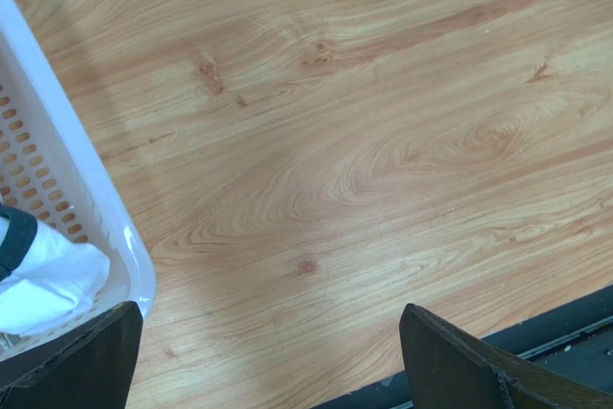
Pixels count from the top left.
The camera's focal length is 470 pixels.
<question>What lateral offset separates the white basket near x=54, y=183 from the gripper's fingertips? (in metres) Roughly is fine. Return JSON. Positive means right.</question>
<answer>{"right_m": -0.16}</answer>
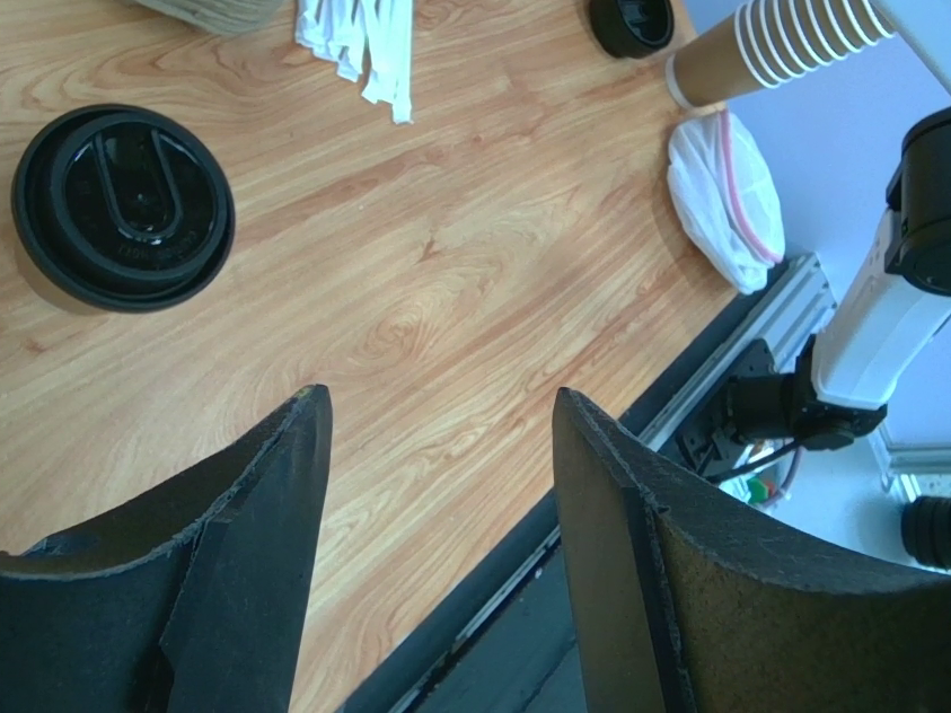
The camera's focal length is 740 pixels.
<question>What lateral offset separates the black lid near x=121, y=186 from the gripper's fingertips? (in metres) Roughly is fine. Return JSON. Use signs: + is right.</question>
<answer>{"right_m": -0.13}</answer>
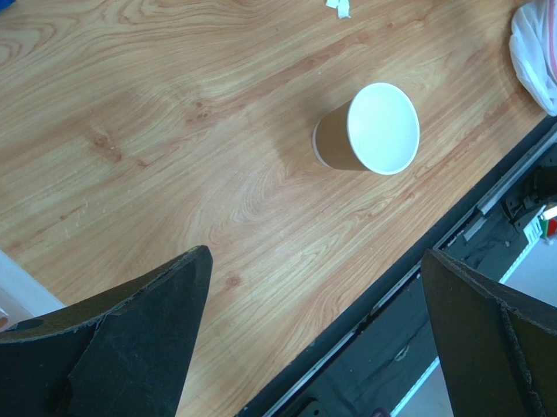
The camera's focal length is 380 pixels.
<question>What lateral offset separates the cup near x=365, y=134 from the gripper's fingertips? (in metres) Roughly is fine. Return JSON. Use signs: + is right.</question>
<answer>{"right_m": 0.05}</answer>
